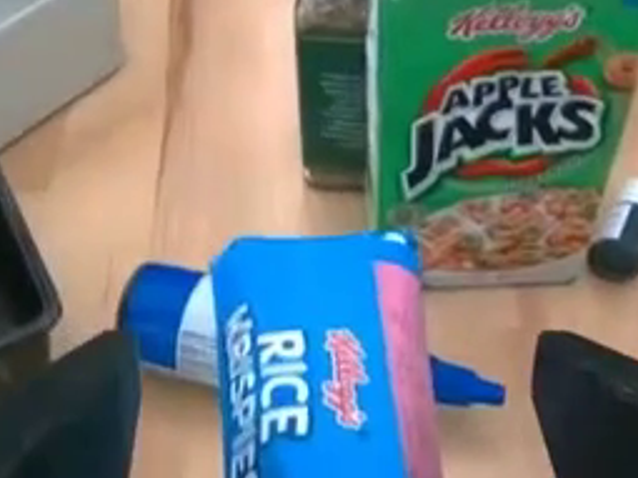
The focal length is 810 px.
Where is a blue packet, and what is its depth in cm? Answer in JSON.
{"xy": [326, 399], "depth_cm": 11.0}
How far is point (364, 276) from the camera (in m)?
0.128
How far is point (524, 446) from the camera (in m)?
0.247
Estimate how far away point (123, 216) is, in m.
0.330
